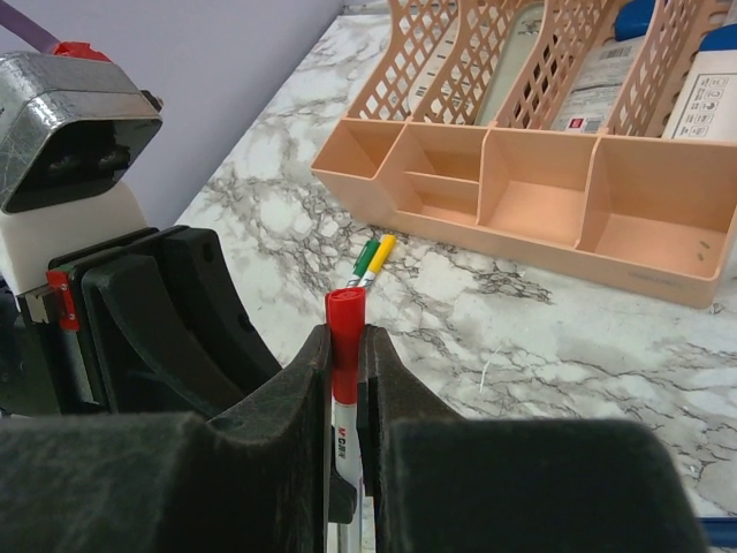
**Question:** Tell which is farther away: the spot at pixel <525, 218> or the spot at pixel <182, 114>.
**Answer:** the spot at pixel <182, 114>

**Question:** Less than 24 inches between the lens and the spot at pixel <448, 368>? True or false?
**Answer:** true

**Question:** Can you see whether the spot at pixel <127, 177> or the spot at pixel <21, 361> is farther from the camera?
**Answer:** the spot at pixel <127, 177>

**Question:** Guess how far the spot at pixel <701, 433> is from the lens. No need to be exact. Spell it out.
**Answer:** eleven inches

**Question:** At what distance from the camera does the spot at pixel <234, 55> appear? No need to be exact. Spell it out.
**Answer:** twenty-seven inches

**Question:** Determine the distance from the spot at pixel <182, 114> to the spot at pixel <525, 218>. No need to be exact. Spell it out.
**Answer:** twenty-one inches

